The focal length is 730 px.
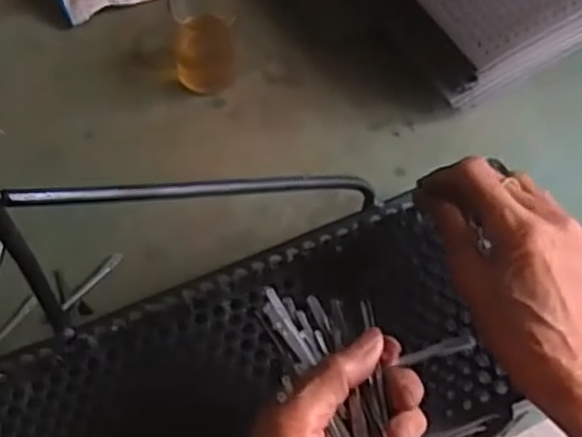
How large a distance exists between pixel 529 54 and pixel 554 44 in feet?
0.078

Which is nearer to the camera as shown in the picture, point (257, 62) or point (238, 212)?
point (238, 212)

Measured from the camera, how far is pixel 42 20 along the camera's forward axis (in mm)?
648

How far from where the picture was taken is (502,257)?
15.49 inches

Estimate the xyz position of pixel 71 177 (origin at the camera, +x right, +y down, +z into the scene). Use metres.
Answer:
(-0.175, -0.033, 0.567)

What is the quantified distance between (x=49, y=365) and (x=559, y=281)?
0.285 meters

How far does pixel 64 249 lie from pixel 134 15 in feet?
0.792

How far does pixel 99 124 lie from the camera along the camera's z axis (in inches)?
23.32

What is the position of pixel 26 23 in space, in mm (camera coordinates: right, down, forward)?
(-241, -179, 643)

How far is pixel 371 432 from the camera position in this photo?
1.174ft

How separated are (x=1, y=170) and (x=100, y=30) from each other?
0.168 meters

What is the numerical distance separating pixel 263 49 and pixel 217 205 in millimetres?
167

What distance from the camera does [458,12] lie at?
0.576 meters

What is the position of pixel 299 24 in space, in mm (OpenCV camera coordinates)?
(6, -167, 637)

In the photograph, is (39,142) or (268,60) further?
(268,60)

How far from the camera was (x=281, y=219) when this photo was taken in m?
0.563

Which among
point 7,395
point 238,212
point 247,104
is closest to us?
point 7,395

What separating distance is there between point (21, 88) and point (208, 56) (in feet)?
0.531

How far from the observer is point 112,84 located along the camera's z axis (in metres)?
0.614

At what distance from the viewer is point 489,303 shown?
40.5cm

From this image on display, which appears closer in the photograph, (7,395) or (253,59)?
(7,395)

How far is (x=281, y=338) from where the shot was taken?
1.228 feet

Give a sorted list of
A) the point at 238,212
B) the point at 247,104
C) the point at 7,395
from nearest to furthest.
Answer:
the point at 7,395, the point at 238,212, the point at 247,104
